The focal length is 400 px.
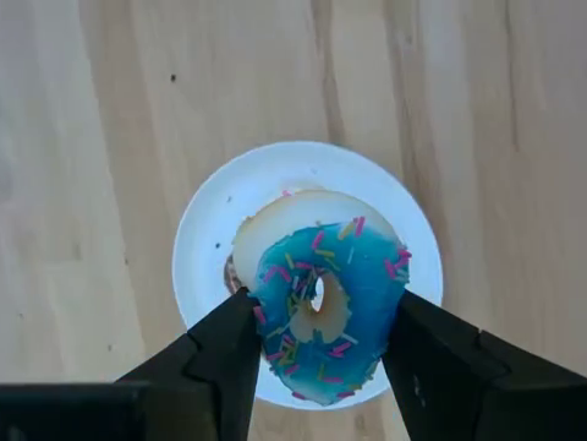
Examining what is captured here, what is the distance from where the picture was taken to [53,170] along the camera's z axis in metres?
0.339

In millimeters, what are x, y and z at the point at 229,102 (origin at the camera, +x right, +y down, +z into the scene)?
(-49, -89, 298)

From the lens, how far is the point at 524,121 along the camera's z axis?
260 mm

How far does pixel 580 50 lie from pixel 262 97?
204 mm

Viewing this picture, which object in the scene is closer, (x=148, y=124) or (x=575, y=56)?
(x=575, y=56)

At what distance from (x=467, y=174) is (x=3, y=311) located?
430 millimetres

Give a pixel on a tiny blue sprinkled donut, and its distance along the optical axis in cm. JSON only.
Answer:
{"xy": [339, 281], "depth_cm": 9.2}

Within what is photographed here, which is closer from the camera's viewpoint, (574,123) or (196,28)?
(574,123)

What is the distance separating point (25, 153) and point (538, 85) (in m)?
0.407

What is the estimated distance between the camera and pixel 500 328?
0.910 feet

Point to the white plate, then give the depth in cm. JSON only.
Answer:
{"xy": [204, 233], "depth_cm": 30.0}

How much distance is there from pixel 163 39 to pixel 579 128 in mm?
296

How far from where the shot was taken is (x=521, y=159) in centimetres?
26.3

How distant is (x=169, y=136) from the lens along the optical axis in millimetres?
311

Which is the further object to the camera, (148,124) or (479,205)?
(148,124)

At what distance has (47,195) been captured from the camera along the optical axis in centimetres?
34.4

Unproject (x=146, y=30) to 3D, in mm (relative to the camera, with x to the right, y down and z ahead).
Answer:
(-115, -148, 304)

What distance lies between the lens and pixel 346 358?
3.69 inches

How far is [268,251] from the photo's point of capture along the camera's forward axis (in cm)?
9.1
